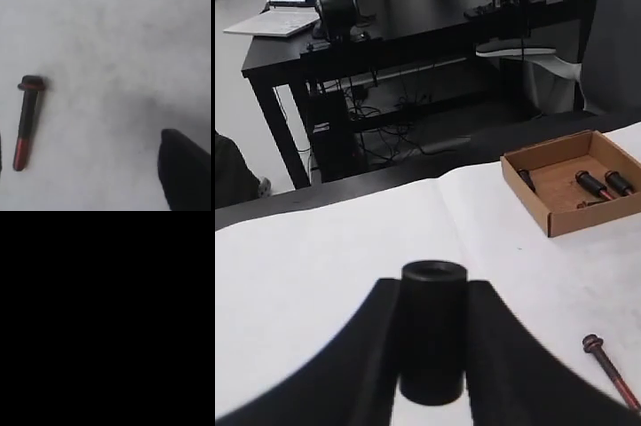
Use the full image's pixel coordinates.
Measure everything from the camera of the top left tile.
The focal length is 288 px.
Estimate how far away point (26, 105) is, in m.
0.222
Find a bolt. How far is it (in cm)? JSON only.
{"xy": [26, 123], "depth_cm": 22.4}
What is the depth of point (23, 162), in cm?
23.0
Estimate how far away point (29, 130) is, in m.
0.226
